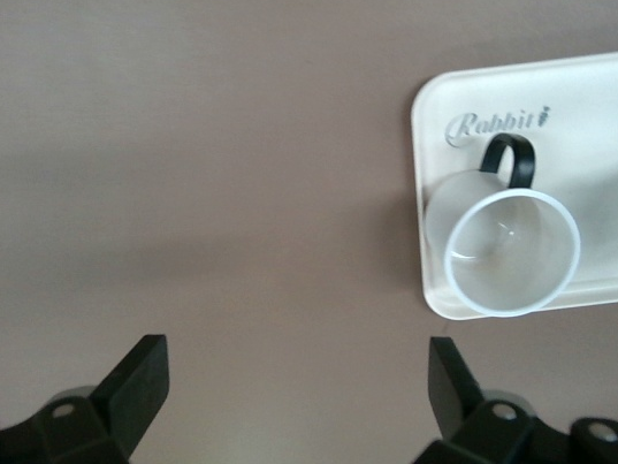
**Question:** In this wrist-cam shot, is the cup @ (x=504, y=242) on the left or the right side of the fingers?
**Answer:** That's right.

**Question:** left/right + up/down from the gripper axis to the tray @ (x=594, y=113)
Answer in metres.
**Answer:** Move 0.234m right and 0.110m up.

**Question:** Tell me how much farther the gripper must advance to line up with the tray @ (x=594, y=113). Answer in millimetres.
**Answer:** About 216mm.

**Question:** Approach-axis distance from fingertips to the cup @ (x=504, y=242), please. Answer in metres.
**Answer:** 0.235m forward.

